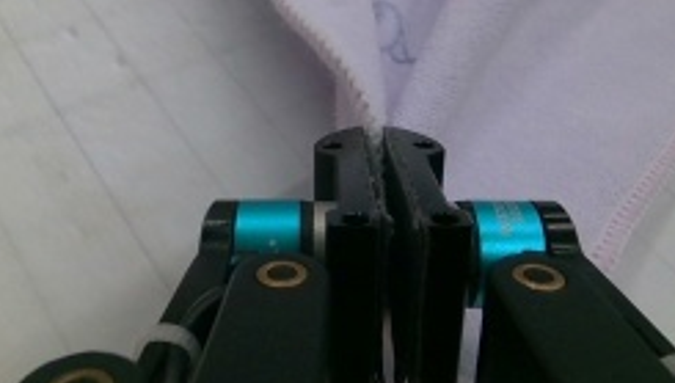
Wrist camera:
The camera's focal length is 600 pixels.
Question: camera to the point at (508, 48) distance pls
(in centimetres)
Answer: 17.3 centimeters

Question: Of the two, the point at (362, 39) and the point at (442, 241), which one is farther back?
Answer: the point at (362, 39)

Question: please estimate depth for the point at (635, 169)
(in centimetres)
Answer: 15.9 centimeters

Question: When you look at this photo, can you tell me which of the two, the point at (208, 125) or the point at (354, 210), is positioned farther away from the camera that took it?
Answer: the point at (208, 125)

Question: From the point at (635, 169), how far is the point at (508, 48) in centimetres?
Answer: 4.8 centimeters

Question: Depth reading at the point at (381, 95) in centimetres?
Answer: 12.0 centimeters

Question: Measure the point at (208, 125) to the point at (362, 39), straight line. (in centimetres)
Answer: 4.0 centimeters

